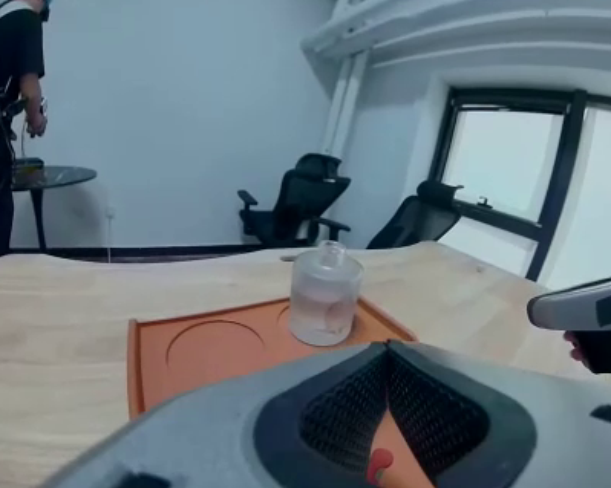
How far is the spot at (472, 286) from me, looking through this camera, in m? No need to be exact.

Estimated at 0.52 meters.

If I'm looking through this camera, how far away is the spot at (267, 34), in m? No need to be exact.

It's 1.56 meters away.

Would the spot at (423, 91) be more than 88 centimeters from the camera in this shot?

Yes.

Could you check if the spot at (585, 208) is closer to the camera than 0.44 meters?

No.

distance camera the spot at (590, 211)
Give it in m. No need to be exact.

Roughly 0.62 meters from the viewpoint.

